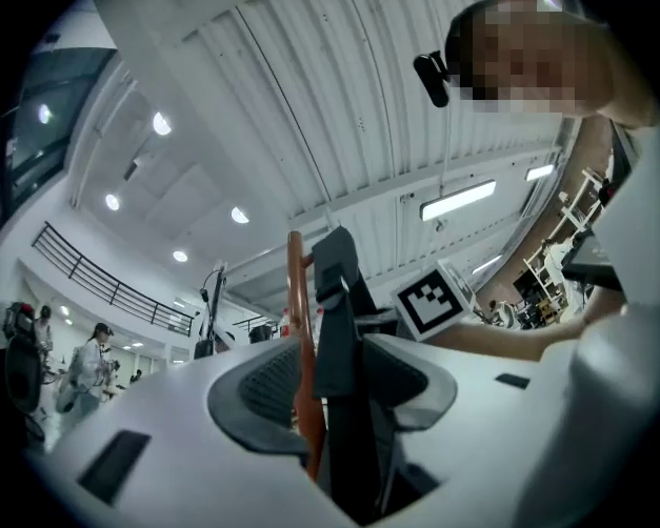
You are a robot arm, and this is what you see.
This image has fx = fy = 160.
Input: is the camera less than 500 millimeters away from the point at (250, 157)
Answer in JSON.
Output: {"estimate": false}
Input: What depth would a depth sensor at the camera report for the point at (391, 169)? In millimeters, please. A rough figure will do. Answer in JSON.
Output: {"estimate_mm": 1389}
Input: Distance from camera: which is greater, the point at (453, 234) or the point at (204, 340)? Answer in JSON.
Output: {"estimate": "point at (453, 234)"}
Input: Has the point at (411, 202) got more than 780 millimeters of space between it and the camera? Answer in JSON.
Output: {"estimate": true}
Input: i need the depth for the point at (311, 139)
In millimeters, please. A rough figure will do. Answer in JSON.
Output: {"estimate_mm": 1059}
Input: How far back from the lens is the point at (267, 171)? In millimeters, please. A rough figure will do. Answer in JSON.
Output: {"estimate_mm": 1178}
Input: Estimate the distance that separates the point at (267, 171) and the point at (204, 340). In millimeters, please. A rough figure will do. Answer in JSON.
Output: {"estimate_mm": 1279}
